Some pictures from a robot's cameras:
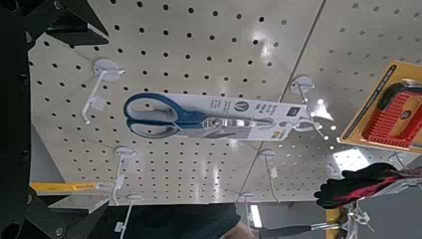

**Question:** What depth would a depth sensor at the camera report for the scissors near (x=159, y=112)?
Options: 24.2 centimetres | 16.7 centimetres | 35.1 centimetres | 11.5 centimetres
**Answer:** 24.2 centimetres

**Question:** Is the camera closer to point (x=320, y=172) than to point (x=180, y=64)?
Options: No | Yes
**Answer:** No

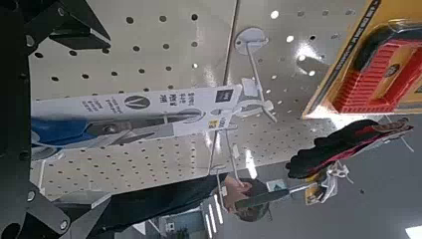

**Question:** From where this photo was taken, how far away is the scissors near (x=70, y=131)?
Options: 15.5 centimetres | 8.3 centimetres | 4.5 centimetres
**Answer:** 15.5 centimetres

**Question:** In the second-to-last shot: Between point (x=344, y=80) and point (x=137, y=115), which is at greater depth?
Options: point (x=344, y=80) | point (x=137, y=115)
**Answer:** point (x=344, y=80)

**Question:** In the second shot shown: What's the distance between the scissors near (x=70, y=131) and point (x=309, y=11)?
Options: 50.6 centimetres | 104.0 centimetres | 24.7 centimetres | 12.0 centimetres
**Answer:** 24.7 centimetres

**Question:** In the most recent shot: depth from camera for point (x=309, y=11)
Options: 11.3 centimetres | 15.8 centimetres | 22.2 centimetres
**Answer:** 22.2 centimetres

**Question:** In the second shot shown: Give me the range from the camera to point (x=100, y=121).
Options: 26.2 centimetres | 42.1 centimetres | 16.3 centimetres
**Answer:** 16.3 centimetres

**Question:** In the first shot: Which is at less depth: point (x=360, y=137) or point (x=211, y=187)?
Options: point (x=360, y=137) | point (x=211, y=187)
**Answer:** point (x=360, y=137)

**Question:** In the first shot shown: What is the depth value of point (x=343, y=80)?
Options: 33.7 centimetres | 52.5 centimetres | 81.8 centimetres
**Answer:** 33.7 centimetres

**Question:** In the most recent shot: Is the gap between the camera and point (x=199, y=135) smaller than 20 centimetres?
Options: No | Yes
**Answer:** No

